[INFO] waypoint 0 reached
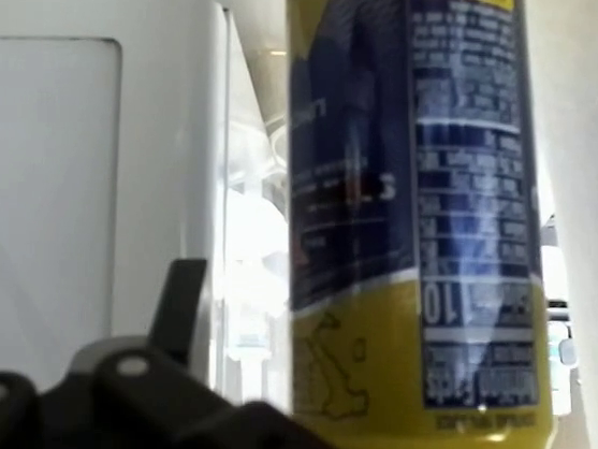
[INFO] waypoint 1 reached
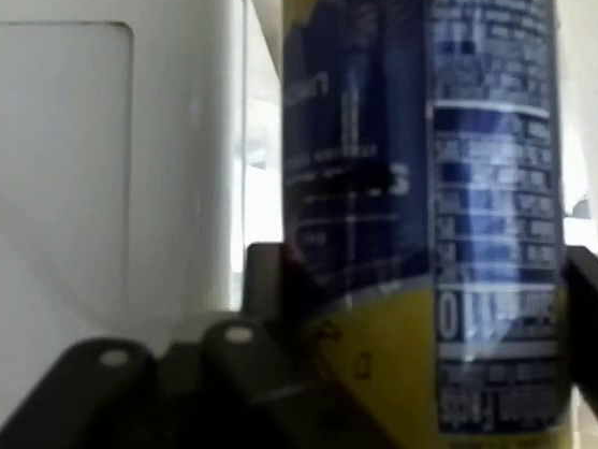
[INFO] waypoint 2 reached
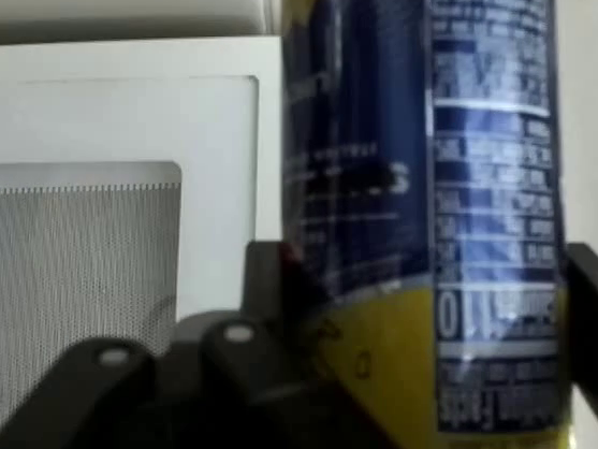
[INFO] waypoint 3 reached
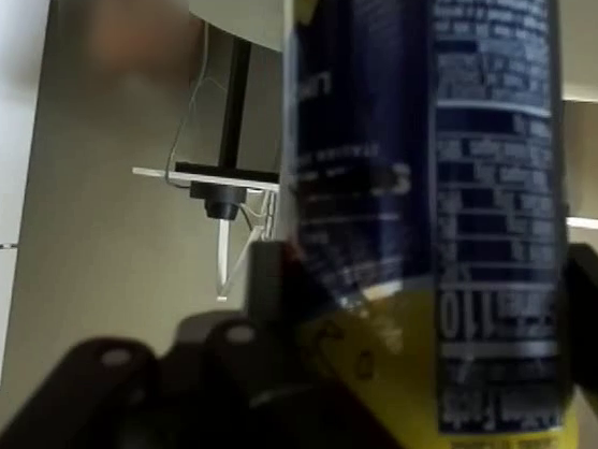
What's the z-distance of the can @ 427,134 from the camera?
The scene depth at the can @ 427,134 is 138 mm.

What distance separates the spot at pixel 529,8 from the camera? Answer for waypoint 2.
From the look of it, the spot at pixel 529,8 is 144 mm from the camera.

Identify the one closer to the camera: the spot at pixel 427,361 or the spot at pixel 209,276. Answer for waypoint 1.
Measured from the camera, the closer of the spot at pixel 427,361 and the spot at pixel 209,276 is the spot at pixel 427,361.

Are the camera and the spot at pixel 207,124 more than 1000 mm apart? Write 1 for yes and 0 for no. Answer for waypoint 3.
1

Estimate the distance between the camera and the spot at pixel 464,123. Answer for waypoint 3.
The distance between the lens and the spot at pixel 464,123 is 139 mm.

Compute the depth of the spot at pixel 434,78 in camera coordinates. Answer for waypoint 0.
From the look of it, the spot at pixel 434,78 is 161 mm from the camera.

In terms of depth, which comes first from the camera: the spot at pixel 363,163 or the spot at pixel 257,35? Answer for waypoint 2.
Of the spot at pixel 363,163 and the spot at pixel 257,35, the shallower in depth is the spot at pixel 363,163.

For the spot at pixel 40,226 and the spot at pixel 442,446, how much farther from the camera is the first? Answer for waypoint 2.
Subtracting the depth of the spot at pixel 442,446 from that of the spot at pixel 40,226 gives 240 mm.

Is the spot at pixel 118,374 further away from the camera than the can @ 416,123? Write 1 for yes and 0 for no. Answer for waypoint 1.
0

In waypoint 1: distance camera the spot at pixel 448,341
The z-distance from the camera to the spot at pixel 448,341 is 132 mm.

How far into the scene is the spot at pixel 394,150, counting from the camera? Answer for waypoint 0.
The range from the camera to the spot at pixel 394,150 is 159 mm.

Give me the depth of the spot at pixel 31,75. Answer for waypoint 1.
The estimated depth of the spot at pixel 31,75 from the camera is 197 mm.

